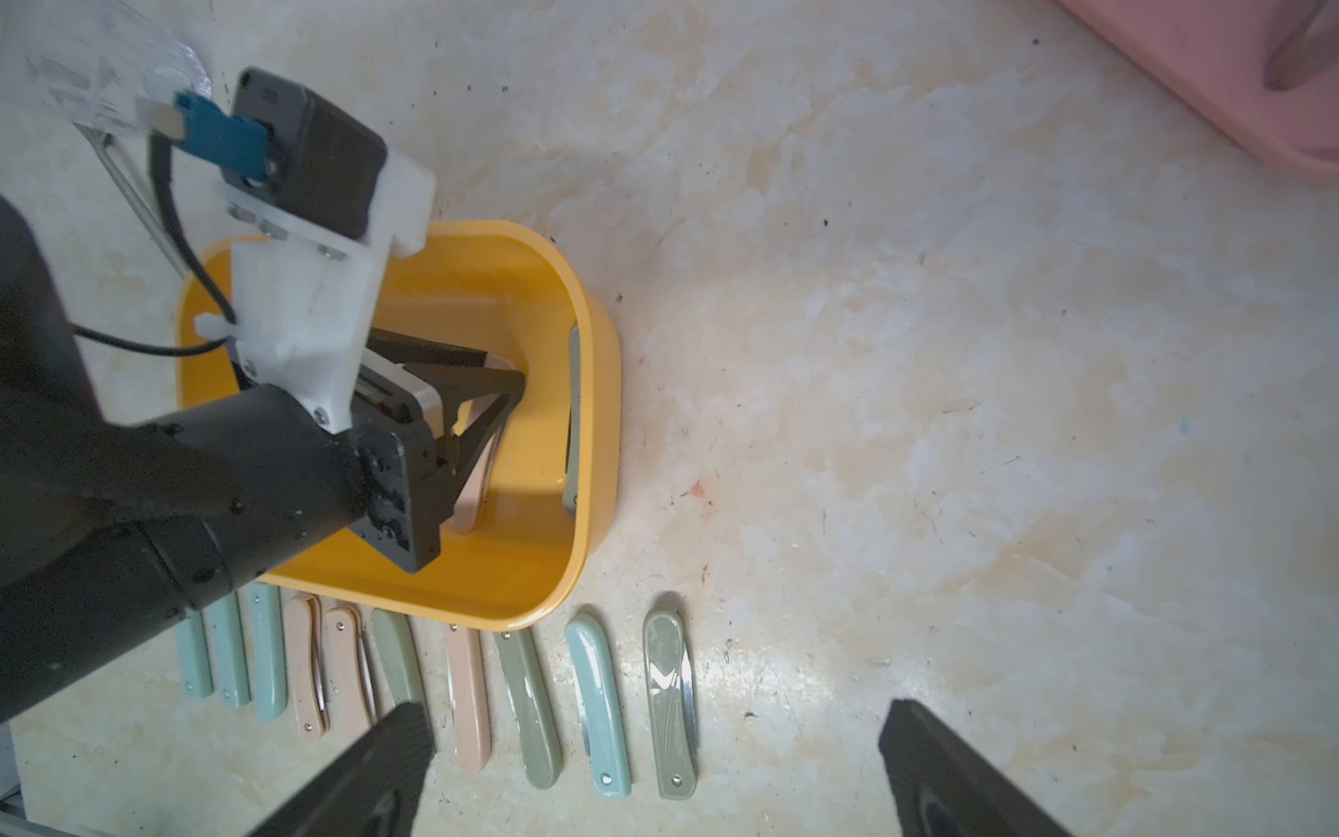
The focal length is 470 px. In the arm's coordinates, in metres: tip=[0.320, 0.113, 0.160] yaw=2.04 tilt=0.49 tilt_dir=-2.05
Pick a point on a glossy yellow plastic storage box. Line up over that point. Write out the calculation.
Glossy yellow plastic storage box: at (490, 289)
Where the gripper would land: (751, 523)
Error right in the image ≈ -0.141 m
Error up in the image ≈ 0.113 m
Image right, in the arm's axes = (cos(yaw), sin(yaw)) = (cos(2.04), sin(2.04)) = (-0.452, 0.892)
Image up, in the arm's axes = (-sin(yaw), cos(yaw)) = (-0.892, -0.452)
Move = error right × image right + error up × image up = -0.141 × (-0.452, 0.892) + 0.113 × (-0.892, -0.452) = (-0.037, -0.177) m
Goal = tip + move = (0.320, 0.113) + (-0.037, -0.177) = (0.283, -0.064) m
Length of the move = √((-0.037)² + (-0.177)²) = 0.181 m
Already lined up (within 0.02 m)? 0.181 ≥ 0.02, so no
